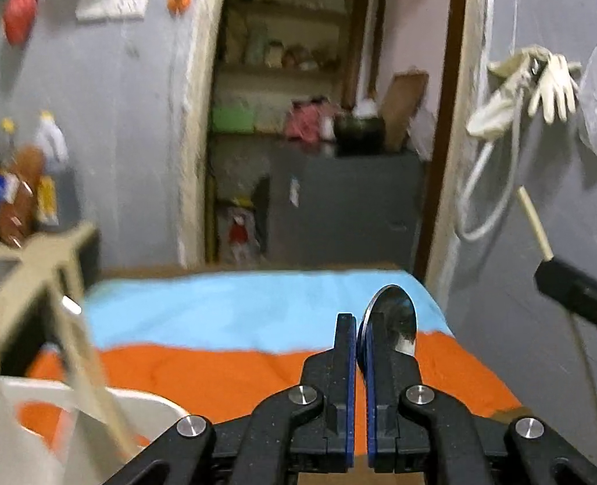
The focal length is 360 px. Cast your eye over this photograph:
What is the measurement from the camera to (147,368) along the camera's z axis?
1.060 ft

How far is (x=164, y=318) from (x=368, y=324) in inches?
13.85

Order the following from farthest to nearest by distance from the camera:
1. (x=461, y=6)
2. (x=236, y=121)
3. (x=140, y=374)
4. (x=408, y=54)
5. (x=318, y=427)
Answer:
(x=236, y=121), (x=408, y=54), (x=461, y=6), (x=140, y=374), (x=318, y=427)

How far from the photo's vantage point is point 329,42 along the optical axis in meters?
1.943

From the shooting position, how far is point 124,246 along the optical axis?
2.579 ft

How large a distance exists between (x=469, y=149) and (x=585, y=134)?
0.353m

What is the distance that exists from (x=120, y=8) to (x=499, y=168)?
1.063 m

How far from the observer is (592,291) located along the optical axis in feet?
0.370

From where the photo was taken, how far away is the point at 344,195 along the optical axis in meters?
1.266

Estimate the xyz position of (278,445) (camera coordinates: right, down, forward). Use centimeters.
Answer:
(-0.5, 4.0, 6.4)

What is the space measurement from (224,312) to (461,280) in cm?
85.1

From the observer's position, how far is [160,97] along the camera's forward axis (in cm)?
69.9

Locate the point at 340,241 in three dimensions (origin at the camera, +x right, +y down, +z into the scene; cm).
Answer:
(15.6, -0.5, 132.9)

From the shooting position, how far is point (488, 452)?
0.059 m

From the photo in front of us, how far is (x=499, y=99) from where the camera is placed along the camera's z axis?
0.760 metres

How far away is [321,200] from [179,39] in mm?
748

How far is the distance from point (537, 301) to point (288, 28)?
195.8cm

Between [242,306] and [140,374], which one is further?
[242,306]

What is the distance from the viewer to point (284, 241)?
148.6cm

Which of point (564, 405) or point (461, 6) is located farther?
point (461, 6)

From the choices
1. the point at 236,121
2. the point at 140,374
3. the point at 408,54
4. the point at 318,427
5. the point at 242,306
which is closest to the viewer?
the point at 318,427

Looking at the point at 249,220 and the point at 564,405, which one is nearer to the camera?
the point at 564,405

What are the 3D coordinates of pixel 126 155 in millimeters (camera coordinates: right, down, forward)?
(-393, -188, 721)
